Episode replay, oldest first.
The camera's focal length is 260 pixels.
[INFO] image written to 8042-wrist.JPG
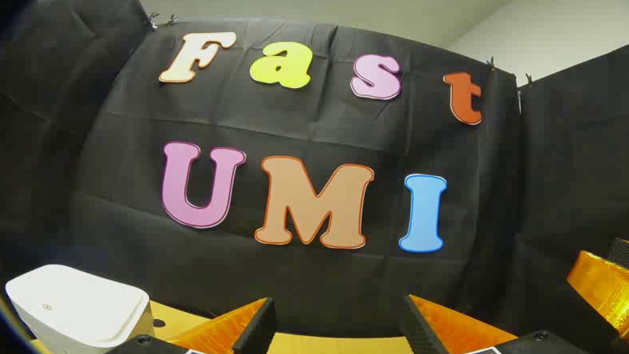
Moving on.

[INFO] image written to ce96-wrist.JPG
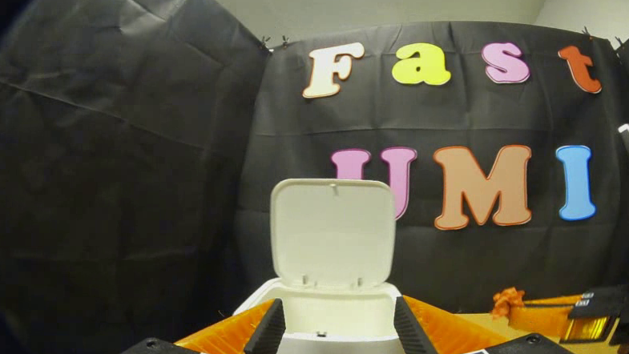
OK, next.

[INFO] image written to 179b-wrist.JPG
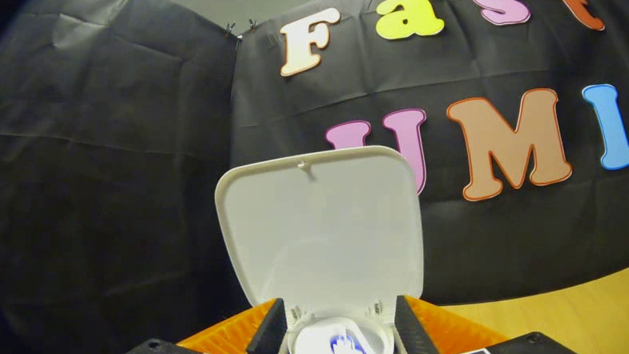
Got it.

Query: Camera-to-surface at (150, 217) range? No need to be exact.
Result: 54 cm
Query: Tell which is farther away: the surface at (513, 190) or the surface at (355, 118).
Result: The surface at (355, 118)
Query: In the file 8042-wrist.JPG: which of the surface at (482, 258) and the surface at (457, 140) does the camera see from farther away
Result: The surface at (457, 140)
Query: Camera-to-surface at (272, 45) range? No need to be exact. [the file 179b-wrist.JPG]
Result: 95 cm
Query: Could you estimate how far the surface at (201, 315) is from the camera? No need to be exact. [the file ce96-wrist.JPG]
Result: 72 cm
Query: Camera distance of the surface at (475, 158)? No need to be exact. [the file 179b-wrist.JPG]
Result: 59 cm
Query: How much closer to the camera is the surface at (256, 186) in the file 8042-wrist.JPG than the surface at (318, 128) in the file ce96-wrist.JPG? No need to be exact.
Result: 24 cm
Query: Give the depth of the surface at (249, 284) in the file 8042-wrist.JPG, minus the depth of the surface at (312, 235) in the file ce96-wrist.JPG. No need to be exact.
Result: 35 cm
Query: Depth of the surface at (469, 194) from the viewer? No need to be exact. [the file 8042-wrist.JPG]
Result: 74 cm
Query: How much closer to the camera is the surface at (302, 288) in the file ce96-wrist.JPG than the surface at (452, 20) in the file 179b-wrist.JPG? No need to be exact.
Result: 17 cm
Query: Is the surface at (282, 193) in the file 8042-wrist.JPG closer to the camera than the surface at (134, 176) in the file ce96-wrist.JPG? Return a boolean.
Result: False
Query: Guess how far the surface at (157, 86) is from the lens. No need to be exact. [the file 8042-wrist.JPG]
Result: 82 cm
